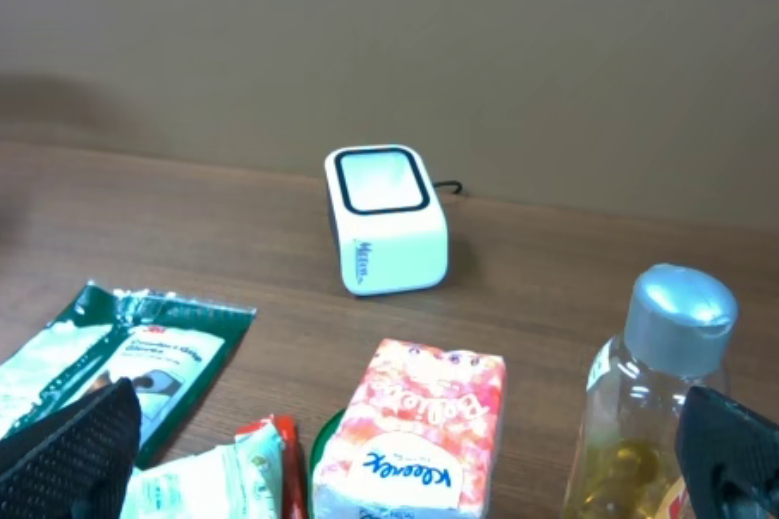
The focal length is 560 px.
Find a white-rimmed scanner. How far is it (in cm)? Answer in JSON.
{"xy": [389, 229], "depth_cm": 44.2}
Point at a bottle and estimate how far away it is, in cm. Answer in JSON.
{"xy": [661, 358], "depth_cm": 17.6}
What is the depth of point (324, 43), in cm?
61.1
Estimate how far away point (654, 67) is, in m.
0.540
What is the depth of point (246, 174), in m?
0.682
